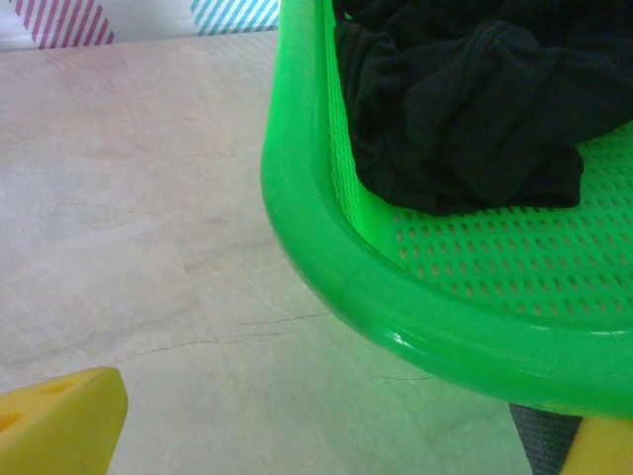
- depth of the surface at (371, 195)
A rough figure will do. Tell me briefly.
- The camera sees the surface at (371, 195) at a depth of 21 cm.
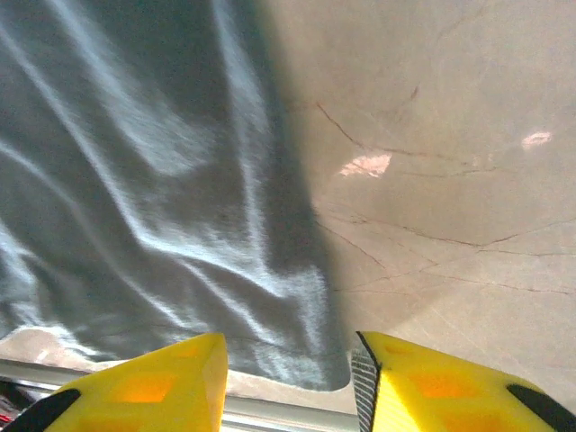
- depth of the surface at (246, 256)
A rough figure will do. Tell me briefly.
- The camera sees the surface at (246, 256) at a depth of 12 cm.
